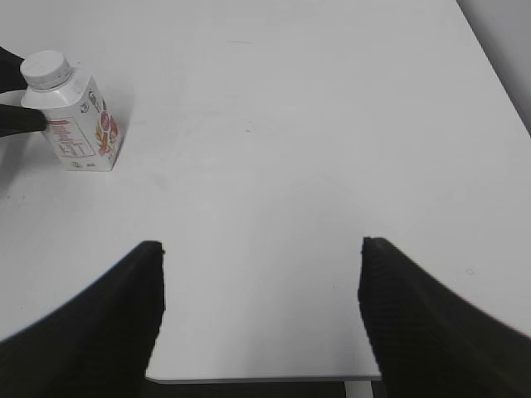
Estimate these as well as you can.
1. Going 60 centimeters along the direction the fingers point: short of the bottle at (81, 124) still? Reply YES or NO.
NO
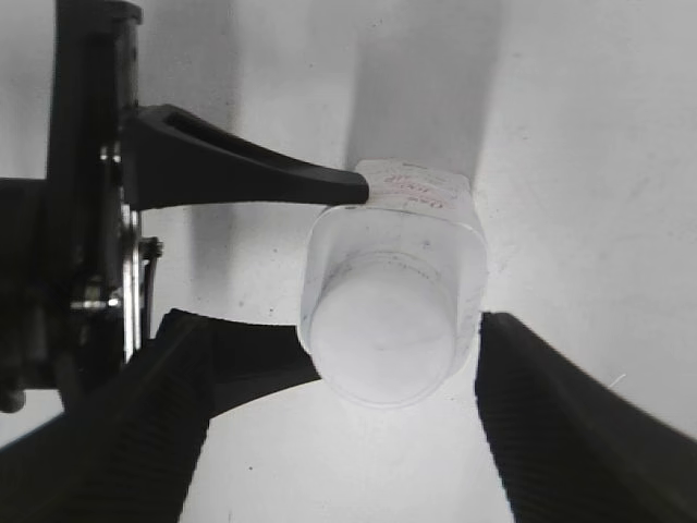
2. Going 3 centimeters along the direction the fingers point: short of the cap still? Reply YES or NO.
NO
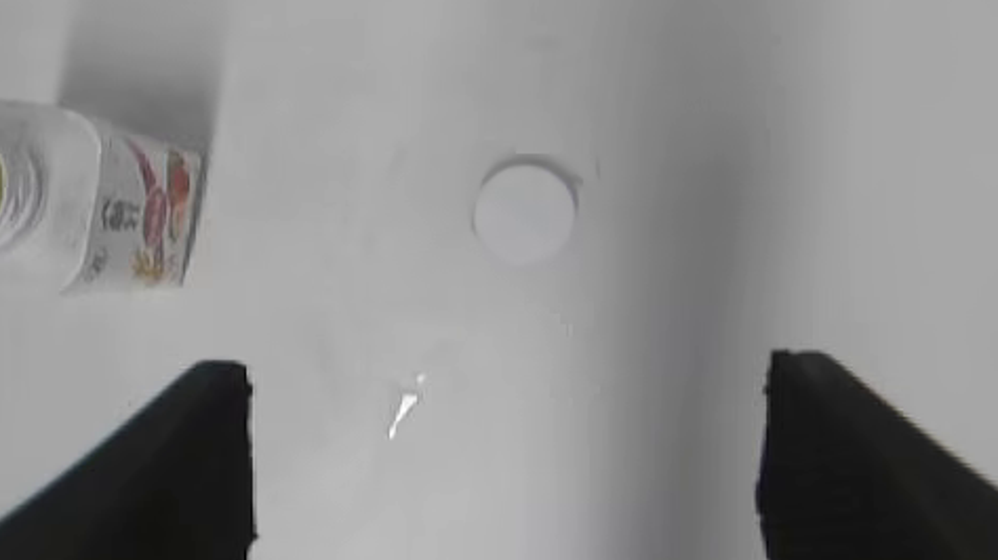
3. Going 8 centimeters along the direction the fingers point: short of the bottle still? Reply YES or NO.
YES
